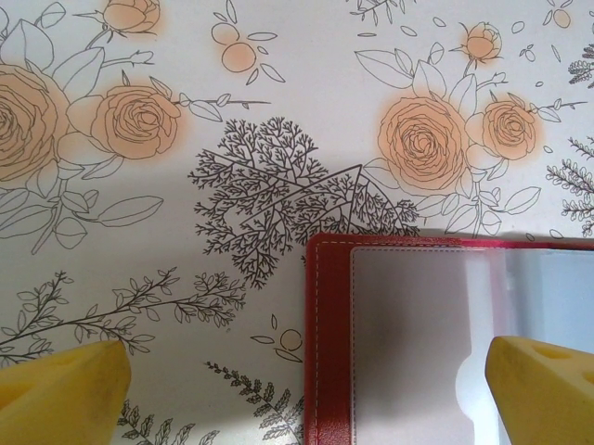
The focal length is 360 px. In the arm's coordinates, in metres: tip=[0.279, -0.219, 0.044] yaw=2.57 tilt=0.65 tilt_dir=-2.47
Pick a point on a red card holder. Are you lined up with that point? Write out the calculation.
Red card holder: pixel (329, 347)
Going straight down, the gripper lands at: (285, 338)
Gap right in the picture ≈ 0.015 m
Gap up in the picture ≈ -0.002 m
Picture right, in the arm's axes = (cos(yaw), sin(yaw)) = (cos(2.57), sin(2.57)) = (-0.841, 0.541)
Picture up, in the arm's axes = (-sin(yaw), cos(yaw)) = (-0.541, -0.841)
Move = gap right × picture right + gap up × picture up = 0.015 × (-0.841, 0.541) + (-0.002) × (-0.541, -0.841) = (-0.012, 0.010) m
Target = tip + move = (0.279, -0.219) + (-0.012, 0.010) = (0.267, -0.209) m
Length of the move = √((-0.012)² + 0.010²) = 0.016 m
Lined up (within 0.02 m)? 0.016 < 0.02, so yes
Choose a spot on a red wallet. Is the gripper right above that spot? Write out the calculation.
Red wallet: pixel (487, 264)
Going straight down, the gripper lands at: (285, 338)
Gap right in the picture ≈ 0.081 m
Gap up in the picture ≈ 0.024 m
Picture right, in the arm's axes = (cos(yaw), sin(yaw)) = (cos(2.57), sin(2.57)) = (-0.841, 0.541)
Picture up, in the arm's axes = (-sin(yaw), cos(yaw)) = (-0.541, -0.841)
Move = gap right × picture right + gap up × picture up = 0.081 × (-0.841, 0.541) + 0.024 × (-0.541, -0.841) = (-0.081, 0.024) m
Target = tip + move = (0.279, -0.219) + (-0.081, 0.024) = (0.198, -0.195) m
Length of the move = √((-0.081)² + 0.024²) = 0.084 m
Lined up (within 0.02 m)? 0.084 ≥ 0.02, so no
